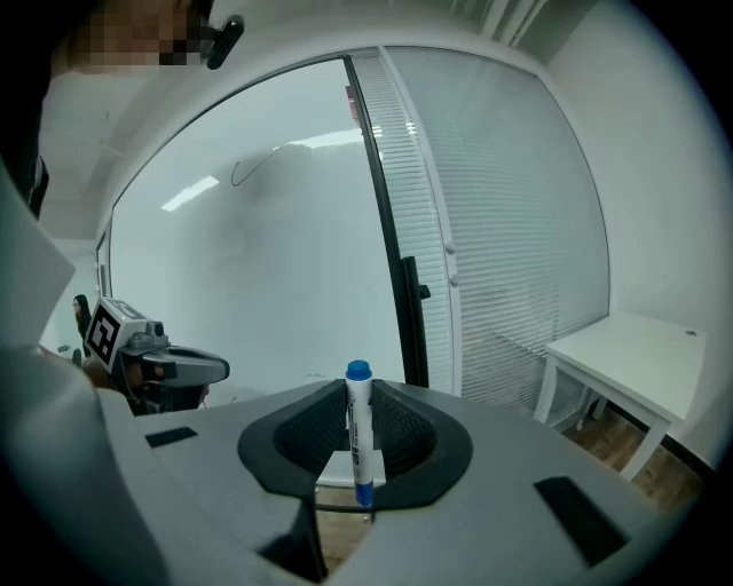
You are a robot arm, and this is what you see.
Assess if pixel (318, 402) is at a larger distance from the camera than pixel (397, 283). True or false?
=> false
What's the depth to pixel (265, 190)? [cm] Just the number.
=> 27.2
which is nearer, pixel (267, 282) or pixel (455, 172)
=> pixel (267, 282)
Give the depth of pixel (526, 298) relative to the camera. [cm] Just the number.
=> 55.0
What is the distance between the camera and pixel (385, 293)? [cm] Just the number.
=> 27.6
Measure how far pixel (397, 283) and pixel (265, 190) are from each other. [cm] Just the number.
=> 29.9
